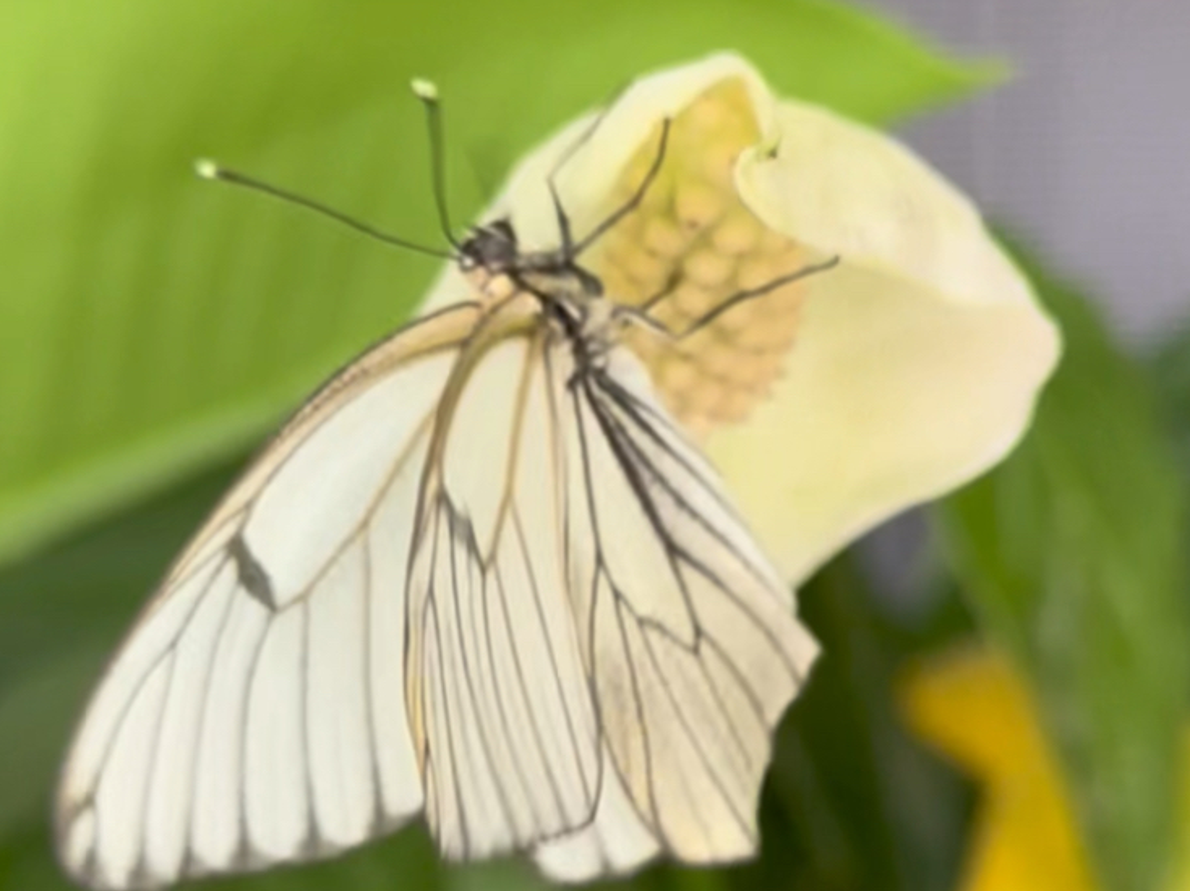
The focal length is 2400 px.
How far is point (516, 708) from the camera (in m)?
0.148
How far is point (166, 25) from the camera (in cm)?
16.2
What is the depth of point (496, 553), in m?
0.147
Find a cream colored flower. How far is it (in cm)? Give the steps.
Pixel: (817, 344)
Endpoints: (581, 119), (988, 465)
Size in the image = √((988 − 581)² + (465 − 119)²) = 534 px
True size ≈ 3.2 cm
Distance = focal length × true size ÷ size in the image = 2400 × 3.2 ÷ 534 = 14.4 cm
